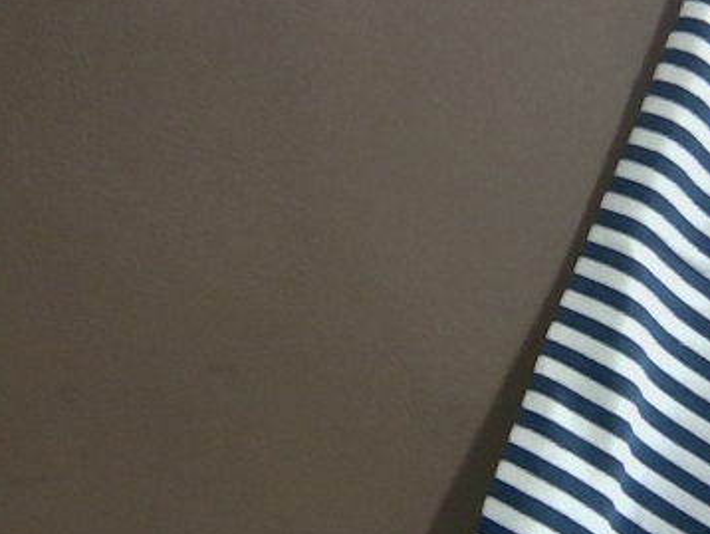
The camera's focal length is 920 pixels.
Say the depth of point [125, 263]. In centimeters, please. Number only.
17.6

Say the depth of point [611, 372]. In centimeters, please. Number only.
16.3

Say the depth of point [371, 398]. In centimeters, please. Number only.
17.0

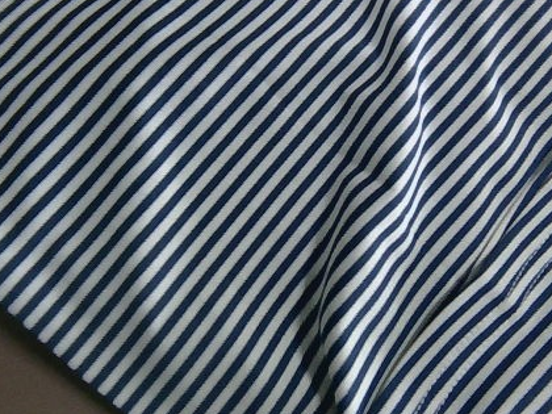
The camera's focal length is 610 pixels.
Say the depth of point [352, 176]. In centimeters, please. Number only.
21.7

Say the depth of point [253, 67]. In centimeters, please. Number only.
21.8

Say the depth of point [305, 33]. In centimeters, please. Number only.
22.6

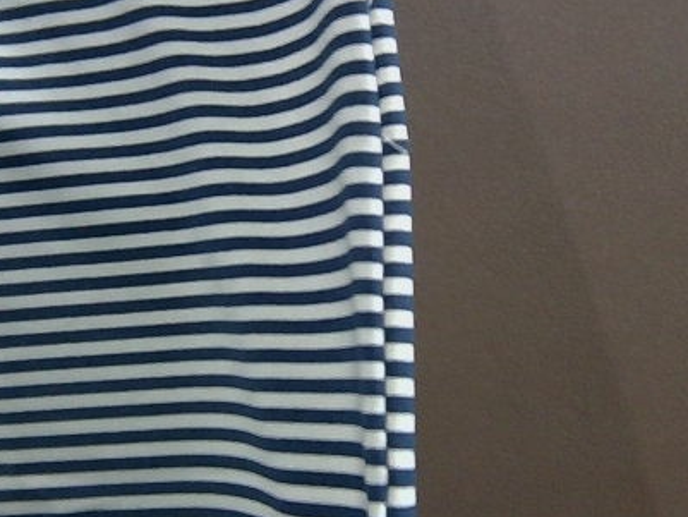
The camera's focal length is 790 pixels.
Say the depth of point [244, 30]. In centimeters, please. Number only.
18.9

Say the depth of point [481, 390]. In centimeters, please. Number only.
18.8

Say the depth of point [371, 411]. In centimeters, please. Number only.
16.6

